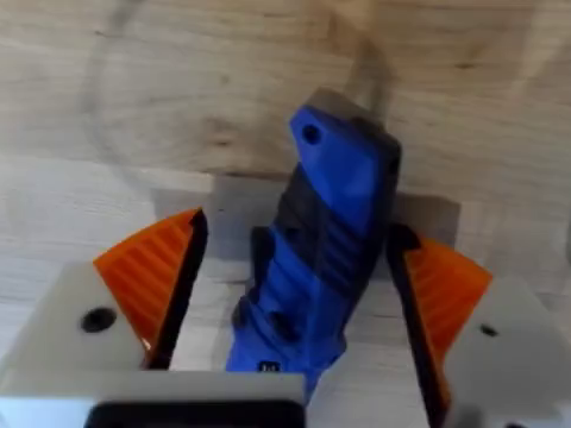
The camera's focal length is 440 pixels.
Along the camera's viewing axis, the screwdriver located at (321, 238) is 0.168 m out.
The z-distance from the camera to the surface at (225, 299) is 0.232 m.
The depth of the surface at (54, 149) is 0.201 m.
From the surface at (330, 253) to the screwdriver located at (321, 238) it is 0.007 m.
